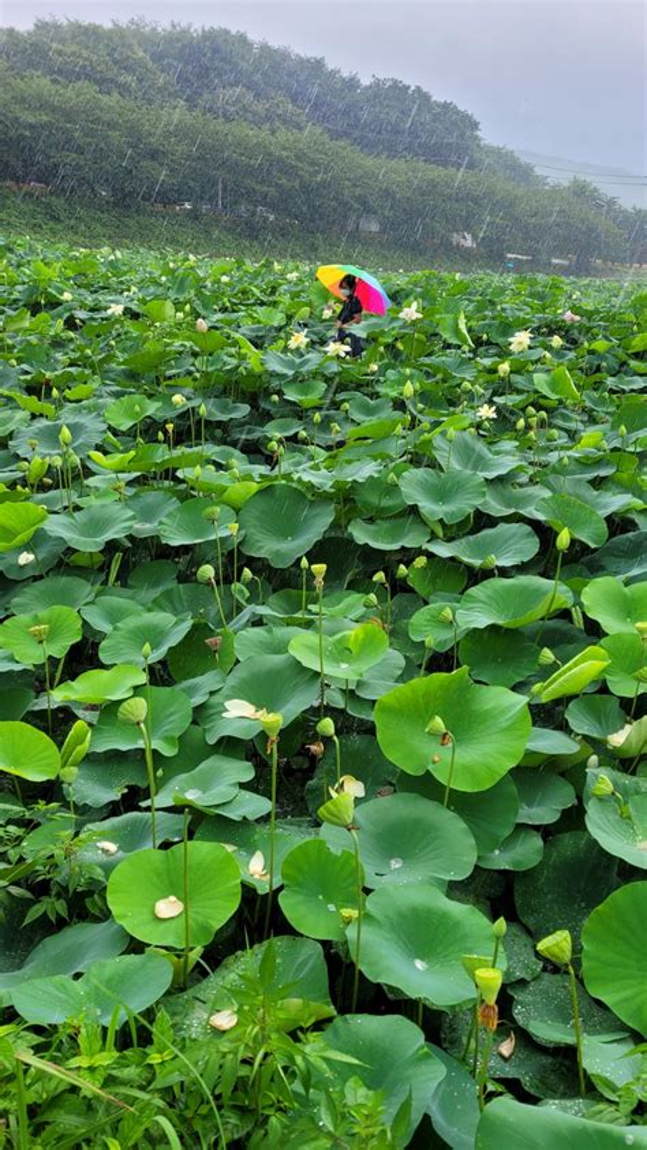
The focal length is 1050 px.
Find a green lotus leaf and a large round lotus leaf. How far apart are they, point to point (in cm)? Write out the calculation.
Green lotus leaf: at (96, 992), depth ≈ 290.9 cm
Large round lotus leaf: at (280, 984), depth ≈ 308.2 cm
Gap in the image plane ≈ 50.5 cm
Depth gap = 308.2 − 290.9 = 17.3 cm
Straight-line distance = √(gap in the image plane² + depth gap²) = √(50.5² + 17.3²) = 53.4 cm
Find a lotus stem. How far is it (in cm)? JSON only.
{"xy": [272, 835], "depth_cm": 334.0}
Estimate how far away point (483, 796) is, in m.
3.739
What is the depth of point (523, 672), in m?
4.440
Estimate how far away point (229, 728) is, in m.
4.077
